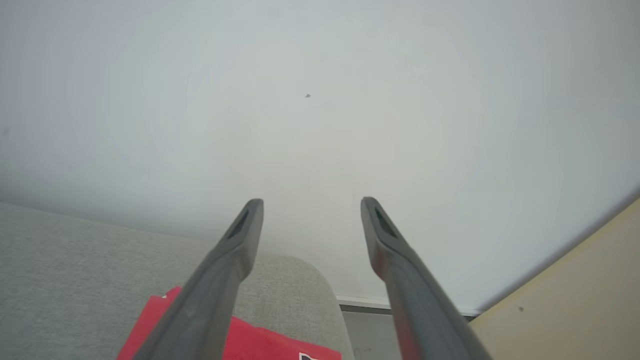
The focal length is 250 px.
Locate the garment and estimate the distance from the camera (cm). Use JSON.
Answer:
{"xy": [269, 346], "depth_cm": 22.0}

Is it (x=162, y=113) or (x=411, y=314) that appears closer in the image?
(x=411, y=314)

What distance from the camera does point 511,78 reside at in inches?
13.70

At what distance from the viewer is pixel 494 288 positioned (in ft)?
2.301

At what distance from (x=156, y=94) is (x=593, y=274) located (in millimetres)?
888

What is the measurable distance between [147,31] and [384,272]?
352mm

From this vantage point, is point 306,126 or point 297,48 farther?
point 306,126

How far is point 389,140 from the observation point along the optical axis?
1.251 ft

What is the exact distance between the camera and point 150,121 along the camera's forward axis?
319mm

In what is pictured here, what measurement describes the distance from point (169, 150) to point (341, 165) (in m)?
0.255

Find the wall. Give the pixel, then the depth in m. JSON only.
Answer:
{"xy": [320, 100], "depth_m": 0.334}

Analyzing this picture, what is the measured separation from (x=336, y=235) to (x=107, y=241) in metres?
0.349

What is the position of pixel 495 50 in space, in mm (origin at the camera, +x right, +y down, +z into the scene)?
(240, -203, 323)

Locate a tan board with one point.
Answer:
(574, 299)

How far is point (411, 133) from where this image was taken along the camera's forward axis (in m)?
0.379

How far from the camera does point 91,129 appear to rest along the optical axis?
0.314 m

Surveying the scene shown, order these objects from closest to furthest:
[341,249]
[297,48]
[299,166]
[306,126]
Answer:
[297,48], [306,126], [299,166], [341,249]

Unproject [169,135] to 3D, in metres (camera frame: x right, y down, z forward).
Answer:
(-0.207, -0.088, 0.332)

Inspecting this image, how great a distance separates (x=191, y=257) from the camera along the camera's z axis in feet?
0.979

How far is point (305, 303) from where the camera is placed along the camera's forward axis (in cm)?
32.0
